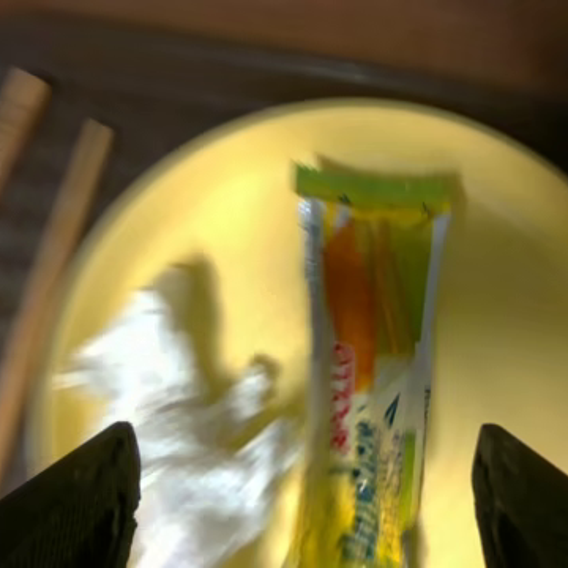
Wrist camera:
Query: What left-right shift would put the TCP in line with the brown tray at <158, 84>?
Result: Left by 5.4 centimetres
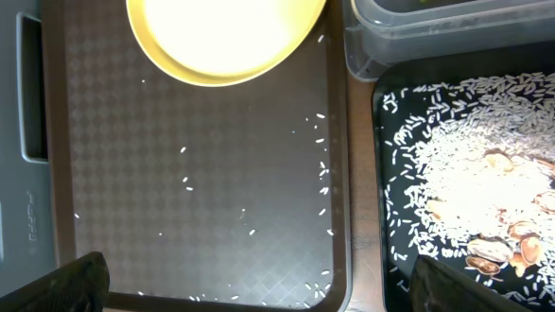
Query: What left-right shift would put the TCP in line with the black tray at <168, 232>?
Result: Left by 8.5 centimetres
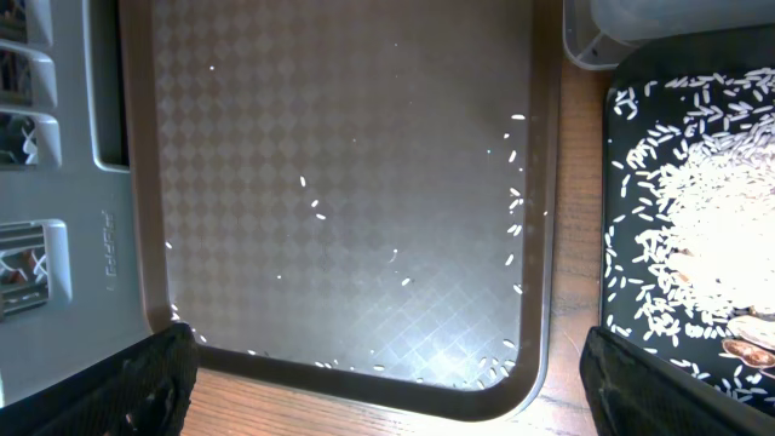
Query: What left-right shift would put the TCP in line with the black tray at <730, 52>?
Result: Right by 16.1 centimetres
